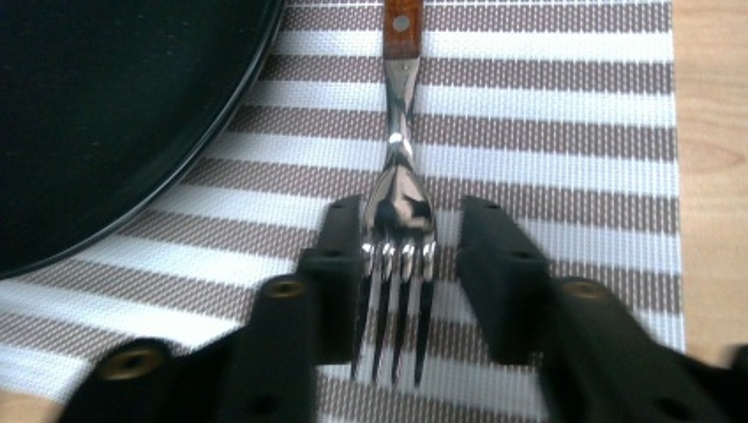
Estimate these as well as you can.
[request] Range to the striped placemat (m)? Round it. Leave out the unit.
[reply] 0.13
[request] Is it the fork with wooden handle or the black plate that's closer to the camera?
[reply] fork with wooden handle
